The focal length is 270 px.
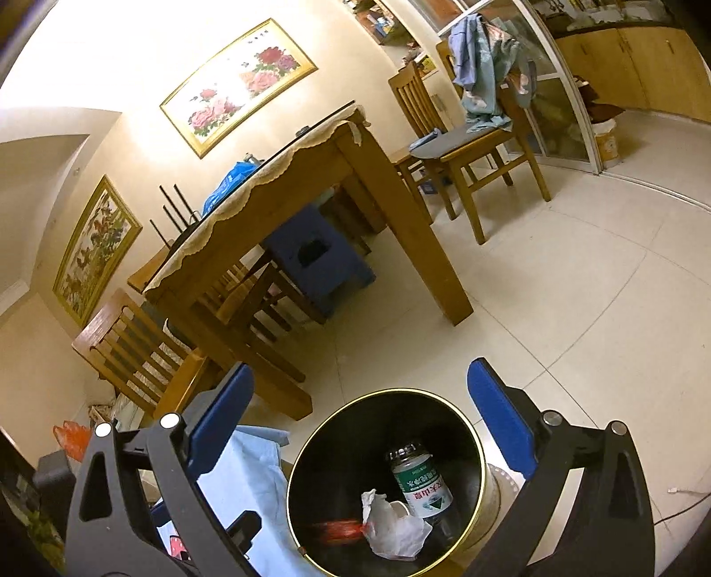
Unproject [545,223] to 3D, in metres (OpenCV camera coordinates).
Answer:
(0.812, -0.273, 0.974)

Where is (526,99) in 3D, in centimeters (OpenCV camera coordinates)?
(68.8, -76.7, 76.6)

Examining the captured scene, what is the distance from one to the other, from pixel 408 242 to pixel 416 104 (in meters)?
1.249

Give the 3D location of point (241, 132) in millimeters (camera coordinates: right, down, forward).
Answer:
(-941, -1216, 1784)

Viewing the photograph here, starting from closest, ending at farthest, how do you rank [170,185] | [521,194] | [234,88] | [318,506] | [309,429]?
[318,506] < [309,429] < [521,194] < [234,88] < [170,185]

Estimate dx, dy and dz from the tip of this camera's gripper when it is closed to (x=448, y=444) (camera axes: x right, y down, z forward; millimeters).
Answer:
(120, 182, 184)

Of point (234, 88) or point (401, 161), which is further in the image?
point (234, 88)

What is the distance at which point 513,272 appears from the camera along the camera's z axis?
922 millimetres

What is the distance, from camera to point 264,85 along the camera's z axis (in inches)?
64.55

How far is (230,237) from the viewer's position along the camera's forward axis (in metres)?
0.663

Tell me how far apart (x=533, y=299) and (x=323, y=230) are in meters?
1.026

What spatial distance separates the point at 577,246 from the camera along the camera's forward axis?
0.772 meters

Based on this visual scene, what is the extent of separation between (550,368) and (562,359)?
44 millimetres

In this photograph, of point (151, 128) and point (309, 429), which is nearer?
point (309, 429)

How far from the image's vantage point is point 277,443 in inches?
19.32

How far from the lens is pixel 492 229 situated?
3.906 ft

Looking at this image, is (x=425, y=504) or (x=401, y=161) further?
(x=401, y=161)

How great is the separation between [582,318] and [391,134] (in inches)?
78.49

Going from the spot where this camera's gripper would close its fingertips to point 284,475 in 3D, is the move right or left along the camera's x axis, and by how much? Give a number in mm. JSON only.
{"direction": "left", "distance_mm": 127}

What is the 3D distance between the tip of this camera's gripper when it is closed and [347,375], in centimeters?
100.5

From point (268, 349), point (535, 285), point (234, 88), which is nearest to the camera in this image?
point (535, 285)

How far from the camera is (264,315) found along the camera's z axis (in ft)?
6.189

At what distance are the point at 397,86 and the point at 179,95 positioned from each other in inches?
70.03

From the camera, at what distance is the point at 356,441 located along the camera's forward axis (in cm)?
34.7

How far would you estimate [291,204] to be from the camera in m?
0.660

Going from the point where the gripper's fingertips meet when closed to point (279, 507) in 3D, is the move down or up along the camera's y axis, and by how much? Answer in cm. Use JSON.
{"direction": "down", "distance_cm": 25.2}

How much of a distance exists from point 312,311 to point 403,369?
0.713 meters
